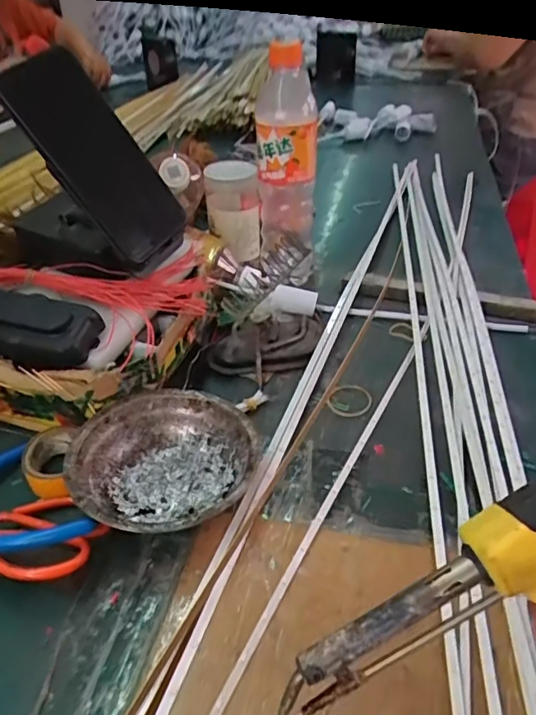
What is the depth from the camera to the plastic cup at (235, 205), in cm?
62.2
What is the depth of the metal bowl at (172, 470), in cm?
39.0
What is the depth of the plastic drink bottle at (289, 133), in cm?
57.4
